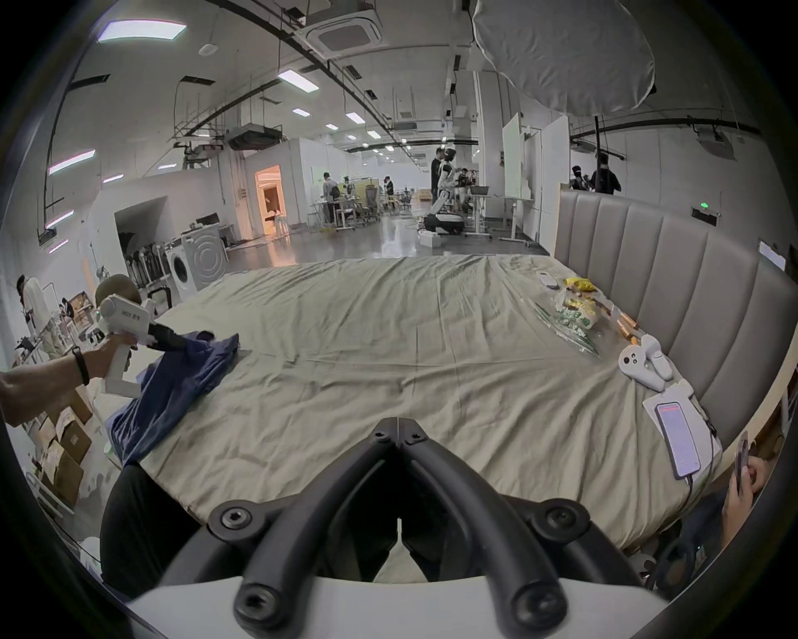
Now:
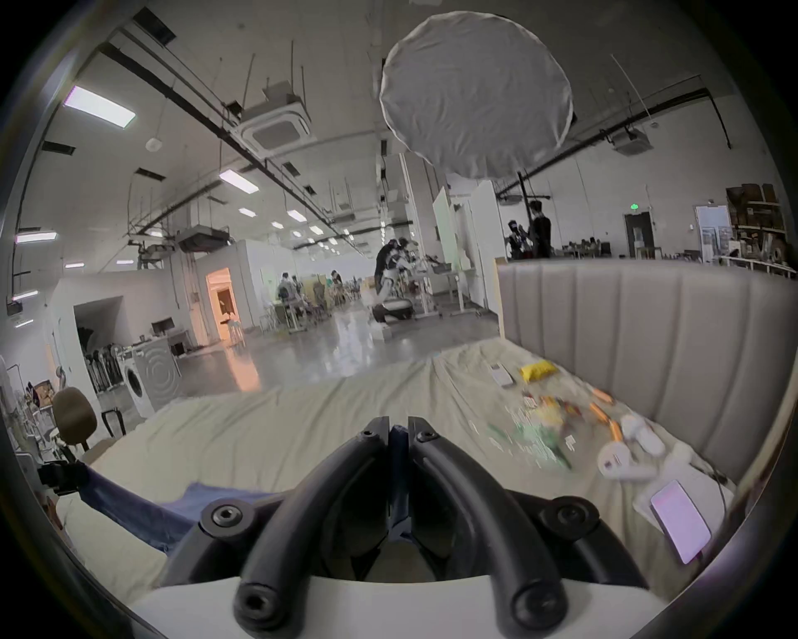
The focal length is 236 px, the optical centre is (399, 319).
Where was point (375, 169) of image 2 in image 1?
[445, 83]
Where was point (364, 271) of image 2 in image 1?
[418, 183]
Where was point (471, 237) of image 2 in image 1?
[536, 170]
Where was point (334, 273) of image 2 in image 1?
[387, 180]
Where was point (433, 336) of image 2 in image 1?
[481, 253]
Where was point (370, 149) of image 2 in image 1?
[442, 62]
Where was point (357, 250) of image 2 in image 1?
[413, 161]
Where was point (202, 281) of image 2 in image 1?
[250, 178]
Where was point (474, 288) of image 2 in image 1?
[529, 220]
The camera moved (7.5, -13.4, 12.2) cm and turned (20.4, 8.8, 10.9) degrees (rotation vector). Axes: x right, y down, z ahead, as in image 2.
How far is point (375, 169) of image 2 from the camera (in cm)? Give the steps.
Same point in image 1: (445, 83)
Lens distortion: too large to triangulate
Depth ≈ 667.7 cm
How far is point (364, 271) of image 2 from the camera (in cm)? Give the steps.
Same point in image 1: (418, 183)
Lens distortion: too large to triangulate
Depth ≈ 703.7 cm
